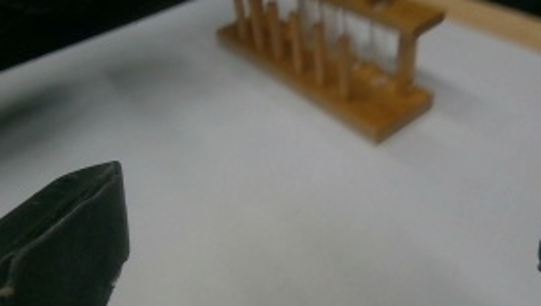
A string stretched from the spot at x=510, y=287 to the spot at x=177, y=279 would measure 193 millimetres.
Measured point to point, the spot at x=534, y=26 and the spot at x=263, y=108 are 325 millimetres apart.
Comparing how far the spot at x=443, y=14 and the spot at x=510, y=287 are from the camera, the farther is the spot at x=443, y=14.
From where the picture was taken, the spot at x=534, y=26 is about 458 millimetres away.
